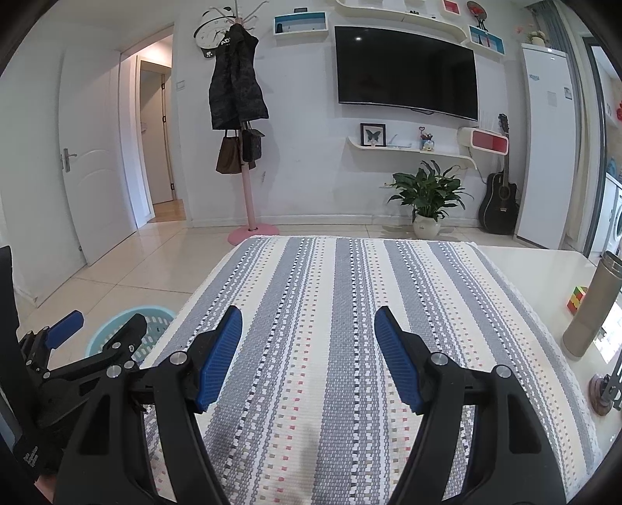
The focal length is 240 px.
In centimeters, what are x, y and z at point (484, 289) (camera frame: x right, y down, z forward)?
(35.8, 7.6, 39.7)

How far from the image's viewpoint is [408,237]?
1583 mm

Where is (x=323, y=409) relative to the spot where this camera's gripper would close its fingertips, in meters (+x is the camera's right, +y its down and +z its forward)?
(0.013, 0.141, 0.102)

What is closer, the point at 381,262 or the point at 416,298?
the point at 416,298

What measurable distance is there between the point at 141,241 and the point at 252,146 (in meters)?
1.361

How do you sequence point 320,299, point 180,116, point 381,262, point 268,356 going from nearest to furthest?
point 268,356, point 320,299, point 381,262, point 180,116

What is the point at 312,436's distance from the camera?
0.656 ft

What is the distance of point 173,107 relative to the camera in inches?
58.17

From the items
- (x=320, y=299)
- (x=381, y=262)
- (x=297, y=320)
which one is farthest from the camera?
(x=381, y=262)

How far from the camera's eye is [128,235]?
6.328ft

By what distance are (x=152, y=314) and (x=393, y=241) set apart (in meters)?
0.653

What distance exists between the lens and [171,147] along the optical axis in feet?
9.182

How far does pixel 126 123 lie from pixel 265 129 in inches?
66.13

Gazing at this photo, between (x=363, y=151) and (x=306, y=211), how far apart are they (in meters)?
0.632

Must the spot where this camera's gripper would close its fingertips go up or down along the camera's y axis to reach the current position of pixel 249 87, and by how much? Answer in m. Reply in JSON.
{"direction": "up", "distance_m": 0.990}

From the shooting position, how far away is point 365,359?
295mm

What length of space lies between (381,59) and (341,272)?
160.7 cm

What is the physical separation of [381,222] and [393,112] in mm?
857

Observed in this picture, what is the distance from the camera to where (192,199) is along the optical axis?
1854mm

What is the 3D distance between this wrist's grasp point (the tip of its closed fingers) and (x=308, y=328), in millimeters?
239

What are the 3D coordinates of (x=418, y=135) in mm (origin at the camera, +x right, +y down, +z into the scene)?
(785, -860, 1481)

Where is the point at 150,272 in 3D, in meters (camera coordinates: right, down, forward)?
(-1.024, 0.126, 1.282)

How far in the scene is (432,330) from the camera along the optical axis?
12.80 inches

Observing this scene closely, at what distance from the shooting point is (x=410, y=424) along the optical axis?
0.199m

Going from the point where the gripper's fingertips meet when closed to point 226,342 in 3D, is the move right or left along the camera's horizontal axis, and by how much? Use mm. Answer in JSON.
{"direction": "left", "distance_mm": 38}

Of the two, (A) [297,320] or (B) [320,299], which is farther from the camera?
(B) [320,299]

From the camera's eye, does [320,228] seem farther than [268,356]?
Yes
